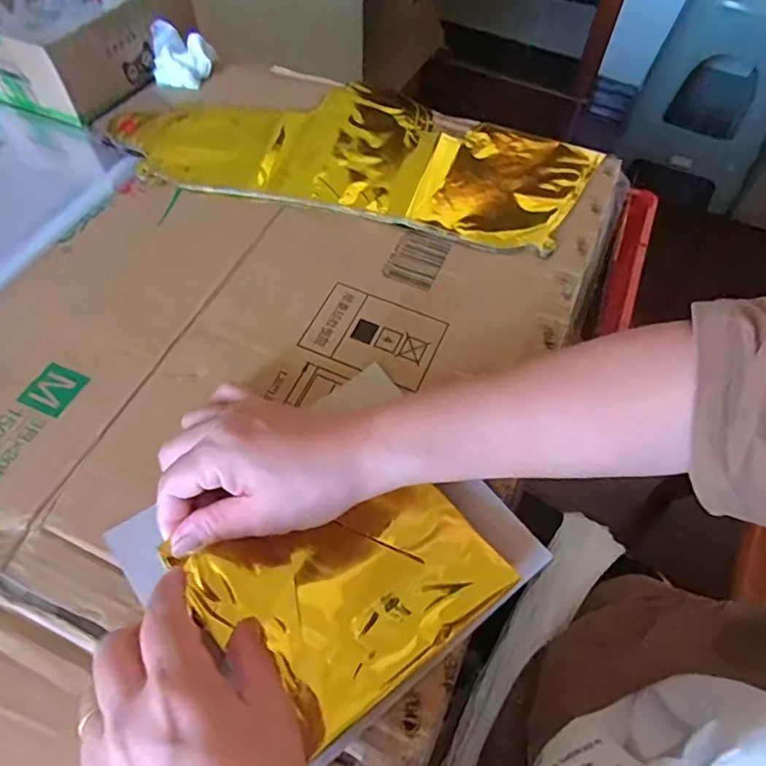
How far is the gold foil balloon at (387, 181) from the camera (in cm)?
50.4
